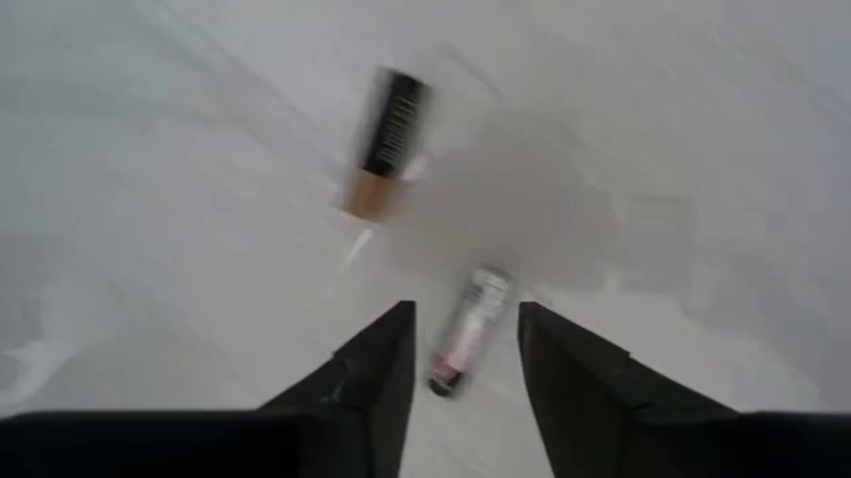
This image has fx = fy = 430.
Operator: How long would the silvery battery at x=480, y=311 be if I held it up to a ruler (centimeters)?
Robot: About 5.2 cm.
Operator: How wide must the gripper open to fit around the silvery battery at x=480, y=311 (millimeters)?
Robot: About 15 mm.
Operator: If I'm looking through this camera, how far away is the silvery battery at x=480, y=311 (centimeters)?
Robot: About 15.5 cm.
